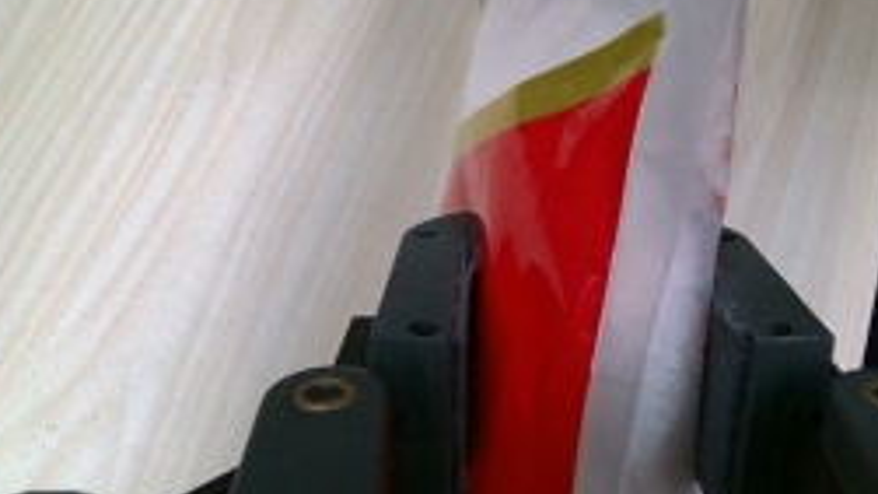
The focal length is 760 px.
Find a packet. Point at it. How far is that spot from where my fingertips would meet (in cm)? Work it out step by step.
Where the fingertips would meet: pixel (590, 324), depth ≈ 11.2 cm
Packet: pixel (599, 85), depth ≈ 8.7 cm
Ahead = object depth − fingertip depth = 8.7 − 11.2 = -2.5 cm
Right of the fingertips ≈ -0.1 cm
Down from the fingertips ≈ -2.9 cm
Distance = √(ahead² + right² + down²) = √((-2.5)² + (-0.1)² + (-2.9)²) = 3.8 cm
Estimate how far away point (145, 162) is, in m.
0.27
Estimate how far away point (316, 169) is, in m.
0.28
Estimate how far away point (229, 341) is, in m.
0.26
